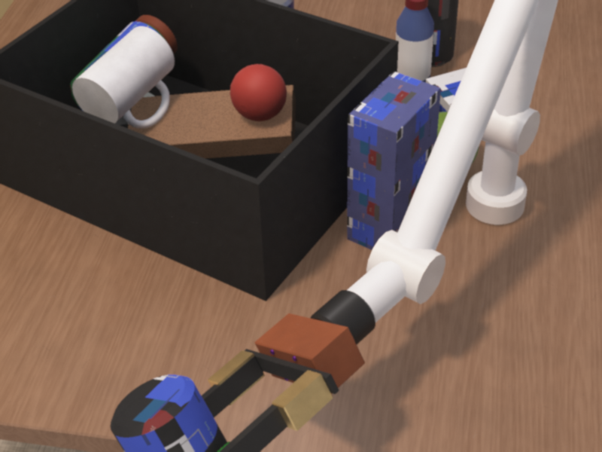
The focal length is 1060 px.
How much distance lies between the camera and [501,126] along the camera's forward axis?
3.855ft

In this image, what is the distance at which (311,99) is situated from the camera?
4.507ft

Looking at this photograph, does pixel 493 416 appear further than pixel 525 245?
No

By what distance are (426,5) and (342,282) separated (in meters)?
0.419

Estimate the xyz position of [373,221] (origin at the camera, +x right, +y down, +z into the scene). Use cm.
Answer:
(8.2, -0.6, 120.2)

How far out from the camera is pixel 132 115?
1306 millimetres

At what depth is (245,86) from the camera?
1.224m

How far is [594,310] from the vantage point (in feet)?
3.799

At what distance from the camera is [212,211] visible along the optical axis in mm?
1132

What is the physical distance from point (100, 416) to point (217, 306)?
0.602 feet

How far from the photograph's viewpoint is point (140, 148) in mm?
1134

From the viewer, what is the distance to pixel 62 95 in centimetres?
137.2

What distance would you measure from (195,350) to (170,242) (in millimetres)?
145

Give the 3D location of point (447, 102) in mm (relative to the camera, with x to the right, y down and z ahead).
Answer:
(193, -163, 1398)

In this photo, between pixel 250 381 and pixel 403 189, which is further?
pixel 403 189

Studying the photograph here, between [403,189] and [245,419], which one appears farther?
[403,189]

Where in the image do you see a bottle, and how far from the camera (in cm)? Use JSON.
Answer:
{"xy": [415, 40], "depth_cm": 140.8}

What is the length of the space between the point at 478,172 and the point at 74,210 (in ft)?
1.641
